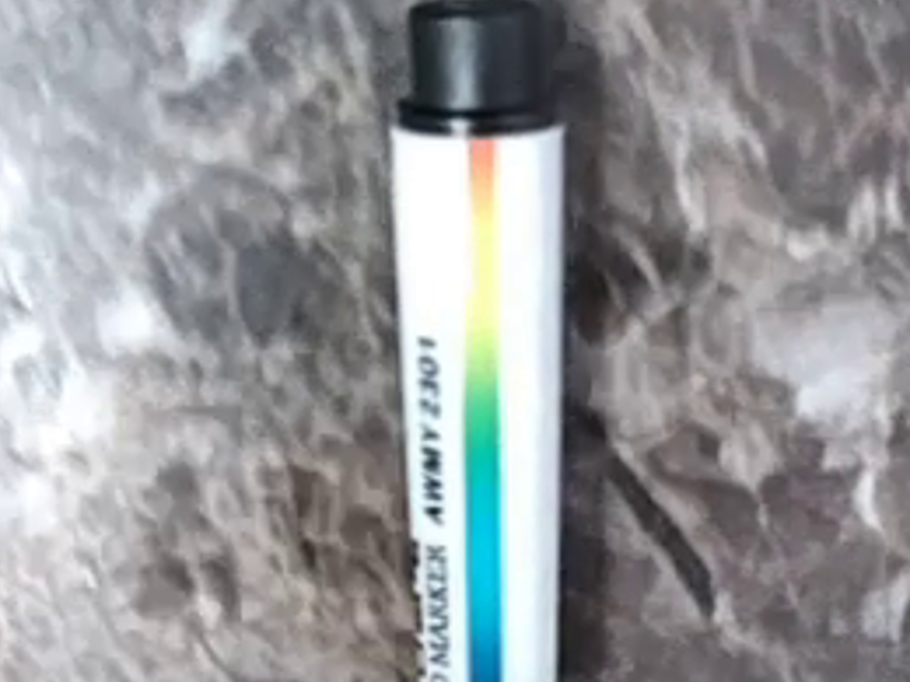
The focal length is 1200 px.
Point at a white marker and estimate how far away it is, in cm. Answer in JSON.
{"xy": [477, 134], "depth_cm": 7.3}
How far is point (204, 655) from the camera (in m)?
0.090
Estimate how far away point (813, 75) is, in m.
0.082
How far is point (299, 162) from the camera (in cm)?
8.1
